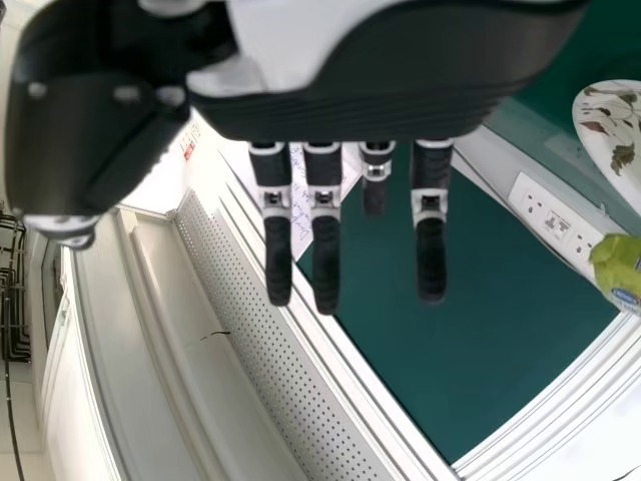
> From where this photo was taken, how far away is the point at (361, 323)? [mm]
816mm.
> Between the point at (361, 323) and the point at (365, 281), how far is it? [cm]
9.4cm.
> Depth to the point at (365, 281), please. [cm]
82.9cm.
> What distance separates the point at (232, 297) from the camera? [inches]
41.7in.
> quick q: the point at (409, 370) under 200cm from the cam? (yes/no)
Yes.
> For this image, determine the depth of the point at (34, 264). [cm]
290.2cm.
